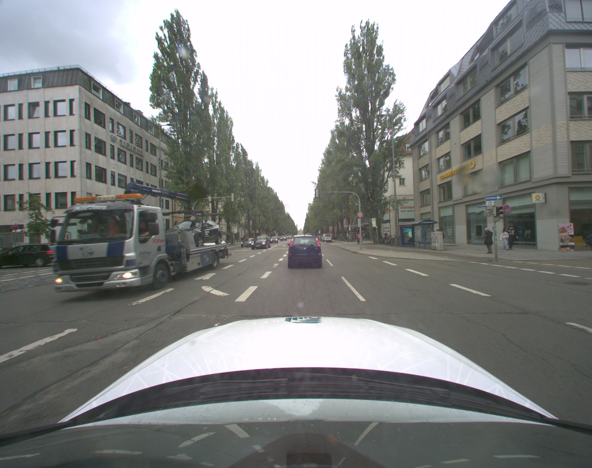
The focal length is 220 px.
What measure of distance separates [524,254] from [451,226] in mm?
12566

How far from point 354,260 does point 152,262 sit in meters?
10.4

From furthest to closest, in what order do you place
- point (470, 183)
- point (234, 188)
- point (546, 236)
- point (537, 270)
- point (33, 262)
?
point (234, 188) > point (470, 183) > point (546, 236) > point (33, 262) > point (537, 270)

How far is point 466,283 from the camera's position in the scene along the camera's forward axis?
6.87m

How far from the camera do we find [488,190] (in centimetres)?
2048

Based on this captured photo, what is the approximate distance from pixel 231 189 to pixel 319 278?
44422 millimetres

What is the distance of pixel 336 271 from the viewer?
9398 millimetres

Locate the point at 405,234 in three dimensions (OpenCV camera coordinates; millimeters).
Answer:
(11390, 224, 24013)

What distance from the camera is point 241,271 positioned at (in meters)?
10.1

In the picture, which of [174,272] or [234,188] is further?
[234,188]

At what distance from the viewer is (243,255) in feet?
61.4

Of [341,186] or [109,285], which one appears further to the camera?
[341,186]

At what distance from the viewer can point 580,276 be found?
741 centimetres

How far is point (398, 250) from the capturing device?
20.3 meters

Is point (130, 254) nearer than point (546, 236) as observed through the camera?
Yes

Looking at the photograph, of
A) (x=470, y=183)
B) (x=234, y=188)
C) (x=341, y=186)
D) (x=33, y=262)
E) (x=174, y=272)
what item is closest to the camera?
(x=174, y=272)

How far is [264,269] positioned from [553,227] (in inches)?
793

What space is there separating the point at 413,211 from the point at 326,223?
110 feet

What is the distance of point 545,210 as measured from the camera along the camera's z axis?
15.9 meters

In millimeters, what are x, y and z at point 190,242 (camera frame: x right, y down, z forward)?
(-4521, 383, 9102)

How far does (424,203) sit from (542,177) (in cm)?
1618

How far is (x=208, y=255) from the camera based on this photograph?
405 inches

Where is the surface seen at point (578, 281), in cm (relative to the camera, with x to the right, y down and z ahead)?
(849, 147, 675)
